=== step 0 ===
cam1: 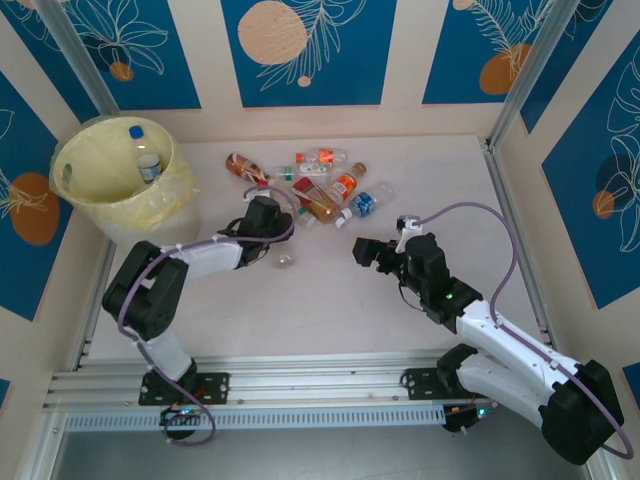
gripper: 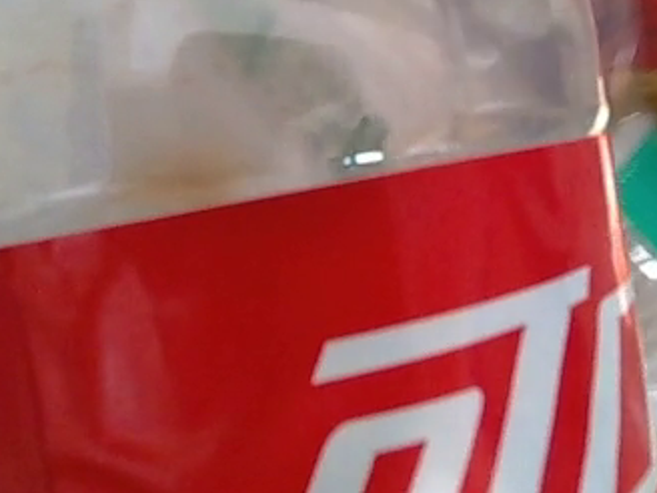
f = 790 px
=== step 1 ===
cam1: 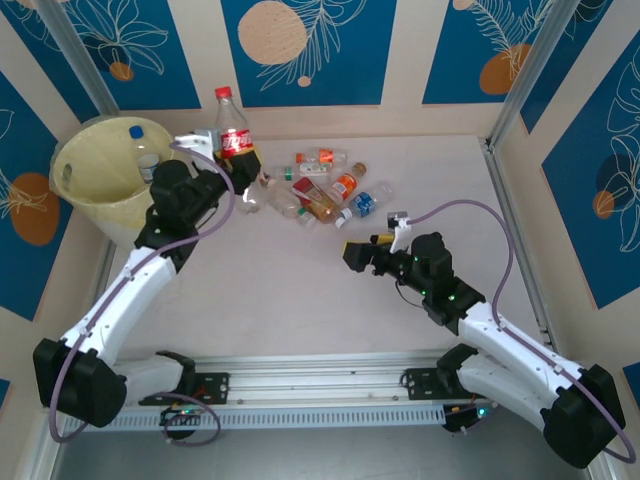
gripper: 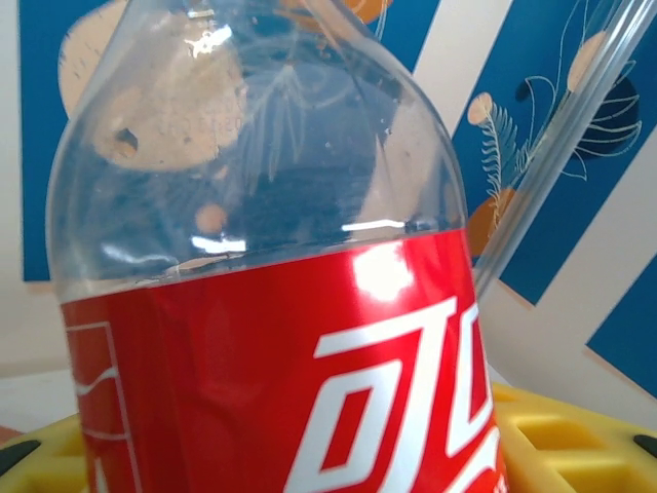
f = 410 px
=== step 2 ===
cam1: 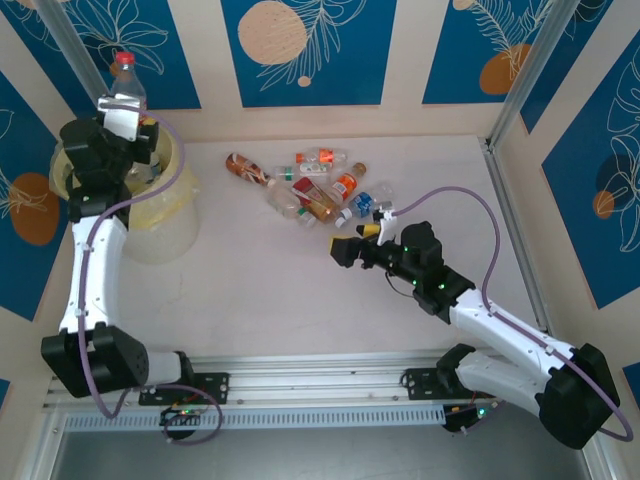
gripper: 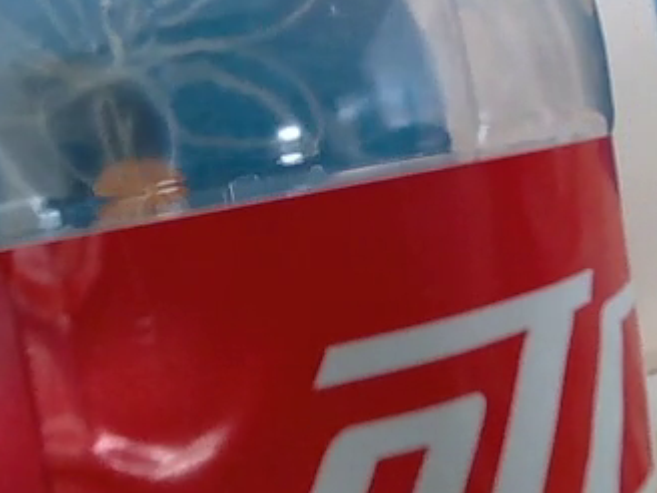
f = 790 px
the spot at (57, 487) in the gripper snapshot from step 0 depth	4.7 cm
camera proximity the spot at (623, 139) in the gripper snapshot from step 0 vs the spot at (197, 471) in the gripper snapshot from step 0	the spot at (197, 471) in the gripper snapshot from step 0
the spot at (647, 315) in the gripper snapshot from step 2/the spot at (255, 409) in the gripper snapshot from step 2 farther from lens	the spot at (647, 315) in the gripper snapshot from step 2
